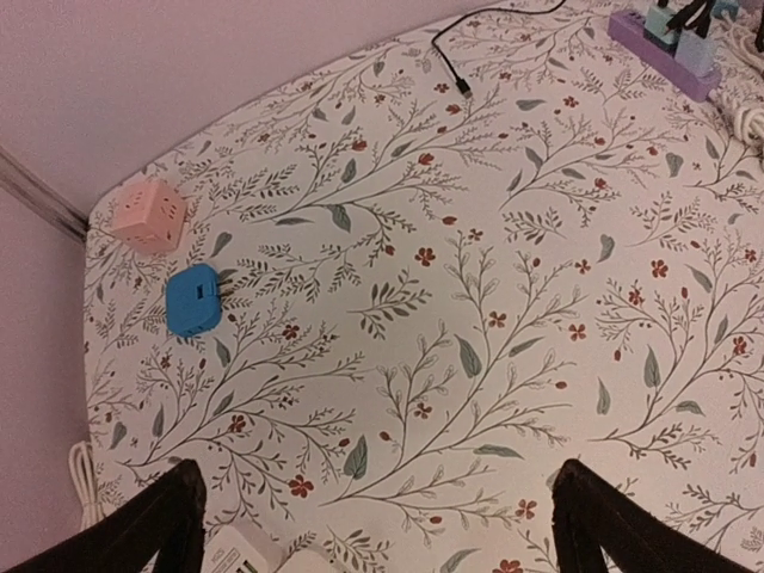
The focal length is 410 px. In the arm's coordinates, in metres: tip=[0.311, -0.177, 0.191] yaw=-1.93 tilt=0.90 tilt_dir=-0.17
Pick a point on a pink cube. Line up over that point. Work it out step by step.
Pink cube: at (149, 214)
Spot straight below the gripper: (439, 472)
Gap right in the picture ≈ -0.270 m
Gap up in the picture ≈ 0.224 m
Picture right, in the arm's axes = (cos(yaw), sin(yaw)) = (cos(-1.93), sin(-1.93)) = (-0.352, -0.936)
Picture up, in the arm's axes = (-sin(yaw), cos(yaw)) = (0.936, -0.352)
Move = gap right · picture right + gap up · picture up = -0.270 · (-0.352, -0.936) + 0.224 · (0.936, -0.352) = (0.305, 0.174) m
Target = tip + move = (0.311, -0.177) + (0.305, 0.174) = (0.616, -0.003) m
Length of the move = √(0.305² + 0.174²) = 0.351 m
Lined up to begin with (within 0.02 m)? 0.351 ≥ 0.02, so no
